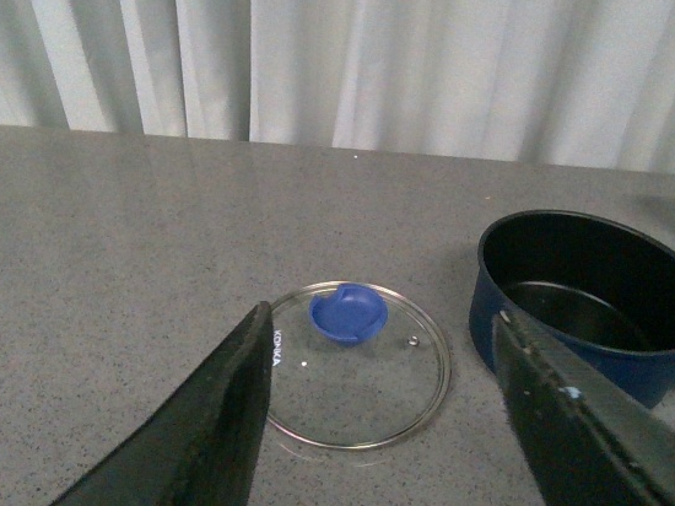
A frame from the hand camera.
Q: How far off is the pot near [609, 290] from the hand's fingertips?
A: 425 mm
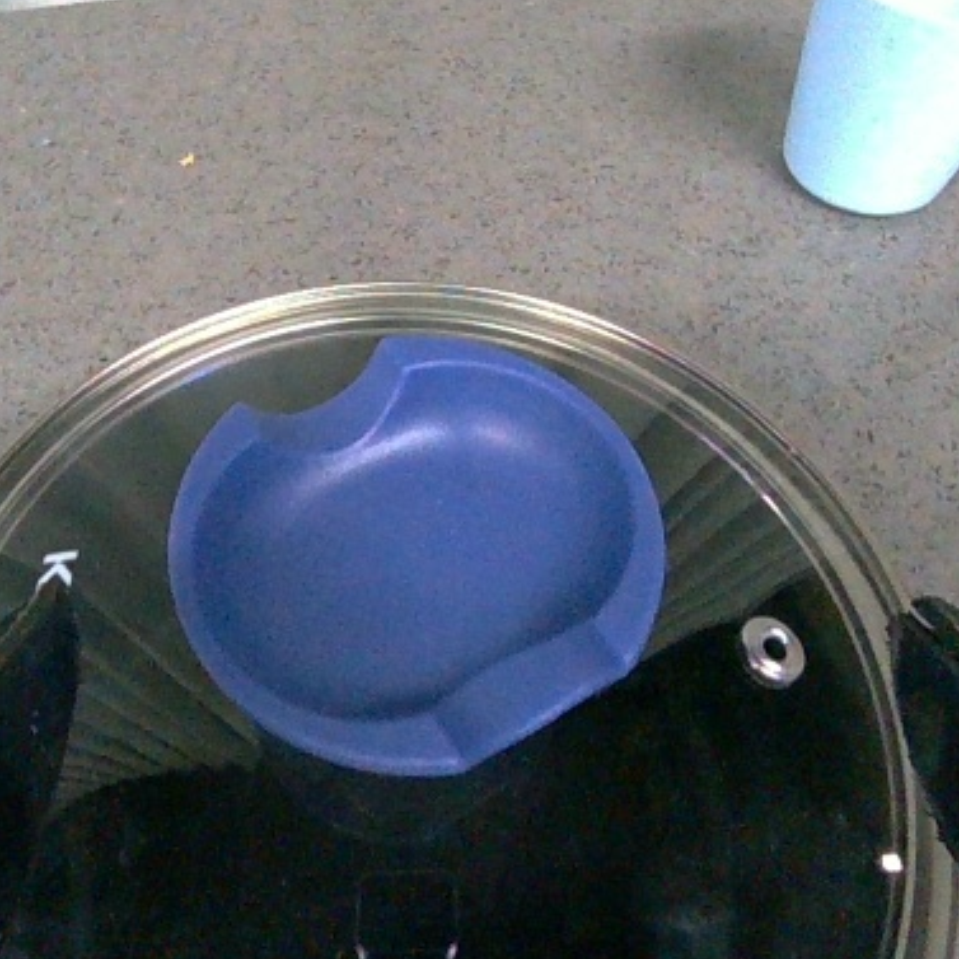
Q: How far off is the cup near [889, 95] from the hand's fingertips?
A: 284 mm
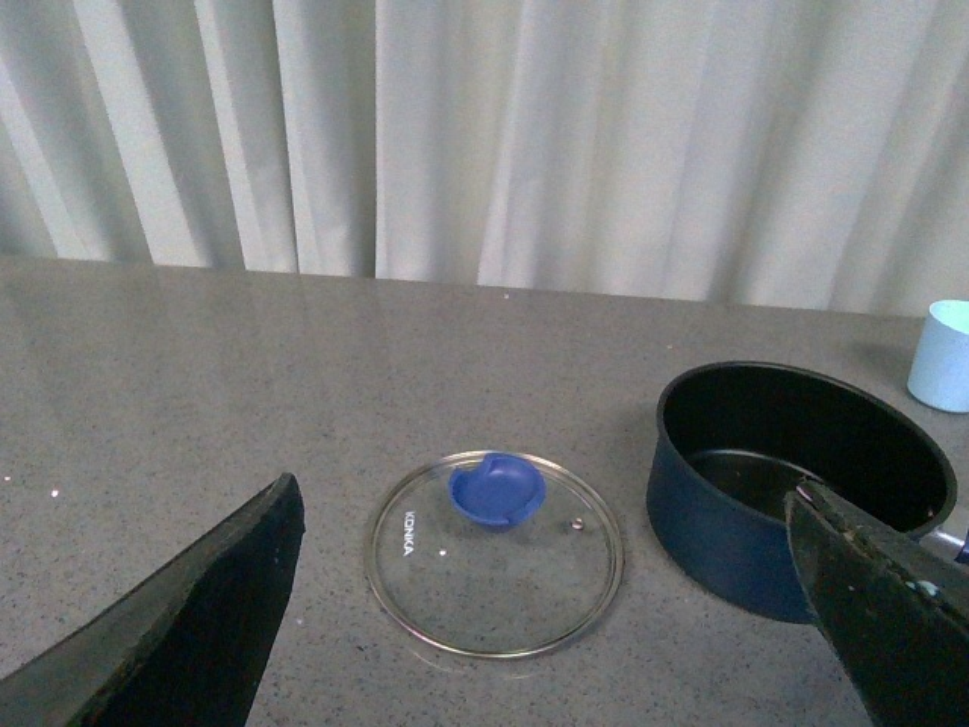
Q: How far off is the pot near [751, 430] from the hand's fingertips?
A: 416 mm
